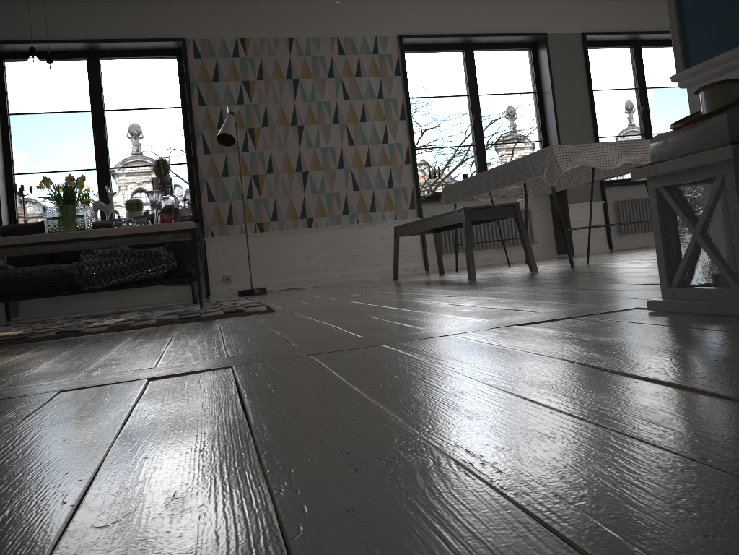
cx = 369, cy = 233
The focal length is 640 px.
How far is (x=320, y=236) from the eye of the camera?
6671 millimetres

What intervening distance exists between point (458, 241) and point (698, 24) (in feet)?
18.4

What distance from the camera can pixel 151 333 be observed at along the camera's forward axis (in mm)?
2407

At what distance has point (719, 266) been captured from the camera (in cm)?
127

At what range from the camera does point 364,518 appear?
0.45 meters

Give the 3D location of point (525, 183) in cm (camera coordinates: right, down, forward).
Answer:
(143, -46, 585)

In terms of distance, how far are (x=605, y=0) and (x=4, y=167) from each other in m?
6.88

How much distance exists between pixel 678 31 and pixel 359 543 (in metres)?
1.74

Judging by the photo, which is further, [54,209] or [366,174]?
[366,174]

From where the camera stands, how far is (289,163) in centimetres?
665

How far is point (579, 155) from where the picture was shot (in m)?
4.05

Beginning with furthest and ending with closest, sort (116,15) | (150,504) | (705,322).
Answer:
1. (116,15)
2. (705,322)
3. (150,504)

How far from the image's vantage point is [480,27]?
731 cm

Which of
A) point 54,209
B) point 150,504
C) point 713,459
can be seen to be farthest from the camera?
point 54,209

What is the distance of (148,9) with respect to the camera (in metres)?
6.40

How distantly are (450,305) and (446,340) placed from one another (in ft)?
3.01

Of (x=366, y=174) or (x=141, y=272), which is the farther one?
(x=366, y=174)

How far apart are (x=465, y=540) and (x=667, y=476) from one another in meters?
0.17

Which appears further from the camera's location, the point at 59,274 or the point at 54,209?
the point at 59,274

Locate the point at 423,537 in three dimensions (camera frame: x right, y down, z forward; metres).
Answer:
(0.03, 0.19, 0.41)

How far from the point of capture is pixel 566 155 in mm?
4052

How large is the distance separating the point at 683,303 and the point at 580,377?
2.08 feet

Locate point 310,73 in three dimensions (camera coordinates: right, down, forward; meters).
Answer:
(-0.62, -1.70, 6.77)
